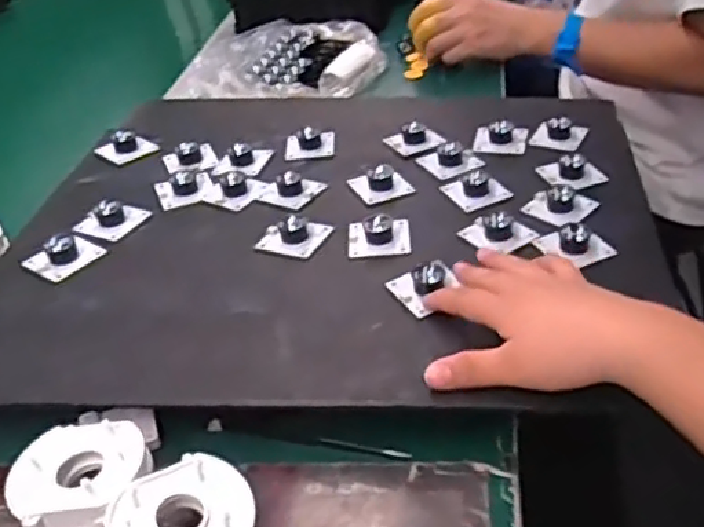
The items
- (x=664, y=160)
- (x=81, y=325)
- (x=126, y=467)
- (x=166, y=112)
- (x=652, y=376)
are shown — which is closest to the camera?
(x=652, y=376)

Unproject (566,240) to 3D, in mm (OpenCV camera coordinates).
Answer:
(152, -17, 550)

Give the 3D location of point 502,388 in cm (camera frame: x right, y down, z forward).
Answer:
(8.4, 7.0, 43.9)

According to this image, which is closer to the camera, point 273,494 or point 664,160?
point 273,494

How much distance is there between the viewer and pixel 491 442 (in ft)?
1.535

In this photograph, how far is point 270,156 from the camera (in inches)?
28.14

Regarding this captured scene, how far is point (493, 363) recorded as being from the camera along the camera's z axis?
44.0 cm

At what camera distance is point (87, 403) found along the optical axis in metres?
0.484

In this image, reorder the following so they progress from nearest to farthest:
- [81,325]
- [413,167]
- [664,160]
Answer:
[81,325], [413,167], [664,160]

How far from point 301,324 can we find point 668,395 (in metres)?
0.232

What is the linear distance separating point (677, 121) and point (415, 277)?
0.606 meters

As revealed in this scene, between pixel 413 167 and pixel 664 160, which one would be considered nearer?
pixel 413 167

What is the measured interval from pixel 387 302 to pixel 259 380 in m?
0.100

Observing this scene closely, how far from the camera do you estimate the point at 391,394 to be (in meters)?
0.461

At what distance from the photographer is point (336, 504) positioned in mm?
444

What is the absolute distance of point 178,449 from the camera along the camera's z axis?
490 mm

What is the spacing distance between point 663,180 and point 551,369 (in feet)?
2.257

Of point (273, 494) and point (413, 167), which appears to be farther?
point (413, 167)

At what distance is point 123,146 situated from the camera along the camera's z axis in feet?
2.449

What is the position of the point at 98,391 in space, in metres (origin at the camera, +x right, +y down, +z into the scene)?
(-0.149, 0.076, 0.490)

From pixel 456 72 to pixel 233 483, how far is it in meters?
0.655

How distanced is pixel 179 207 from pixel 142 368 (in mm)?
192

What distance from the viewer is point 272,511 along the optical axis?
1.462 ft
